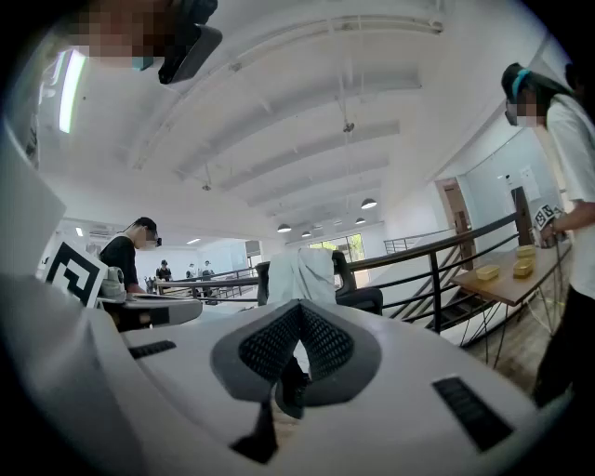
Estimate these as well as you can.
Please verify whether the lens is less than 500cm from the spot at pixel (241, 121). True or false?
true
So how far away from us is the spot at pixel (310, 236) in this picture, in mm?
7183mm
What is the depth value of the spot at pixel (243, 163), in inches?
134.9in
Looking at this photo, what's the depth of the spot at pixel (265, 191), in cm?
496.3cm
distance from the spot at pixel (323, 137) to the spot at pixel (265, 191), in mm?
2783mm
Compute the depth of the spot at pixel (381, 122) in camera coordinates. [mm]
2595mm
